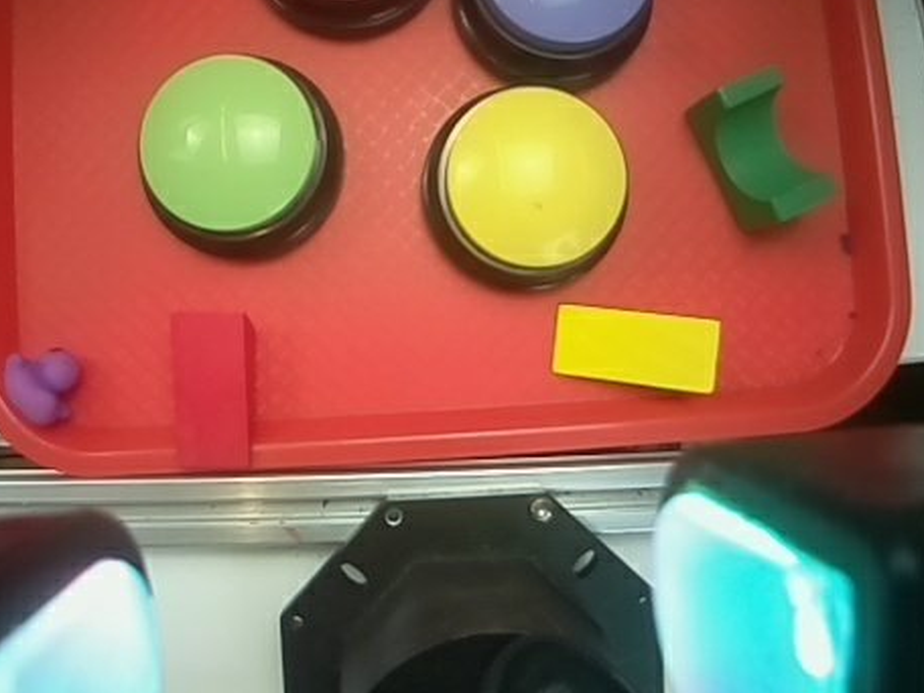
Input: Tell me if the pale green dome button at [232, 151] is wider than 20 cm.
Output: No
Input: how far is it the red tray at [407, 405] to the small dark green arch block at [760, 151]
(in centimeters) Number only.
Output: 19.0
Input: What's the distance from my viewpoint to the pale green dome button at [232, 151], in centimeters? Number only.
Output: 26.5
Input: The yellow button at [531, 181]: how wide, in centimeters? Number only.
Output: 7.4
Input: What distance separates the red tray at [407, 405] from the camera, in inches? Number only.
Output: 11.5
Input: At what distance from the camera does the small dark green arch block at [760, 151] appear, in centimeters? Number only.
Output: 28.6
